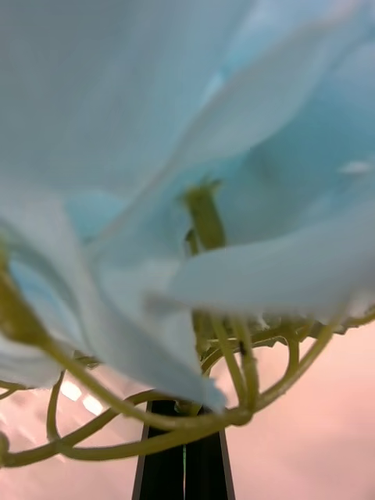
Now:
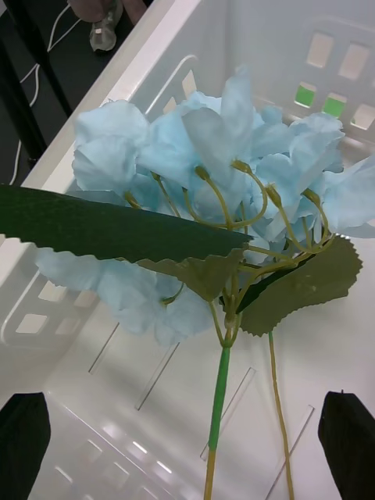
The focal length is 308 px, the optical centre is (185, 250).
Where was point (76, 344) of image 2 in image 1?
out of view
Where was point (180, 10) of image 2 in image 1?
out of view
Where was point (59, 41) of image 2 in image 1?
out of view
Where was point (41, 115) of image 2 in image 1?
out of view
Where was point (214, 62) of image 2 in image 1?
out of view
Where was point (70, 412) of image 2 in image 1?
out of view
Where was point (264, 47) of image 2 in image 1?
out of view
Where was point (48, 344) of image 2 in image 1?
out of view
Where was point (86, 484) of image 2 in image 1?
out of view
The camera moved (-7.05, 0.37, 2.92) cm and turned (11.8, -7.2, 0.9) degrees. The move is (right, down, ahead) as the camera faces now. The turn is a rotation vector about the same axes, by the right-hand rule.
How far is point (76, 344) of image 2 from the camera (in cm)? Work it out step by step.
Match in image 1: out of view, so can't triangulate
Depth ~ 25.4 cm
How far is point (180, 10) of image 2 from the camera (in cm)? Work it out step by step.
Match in image 1: out of view, so can't triangulate
Depth ~ 19.3 cm
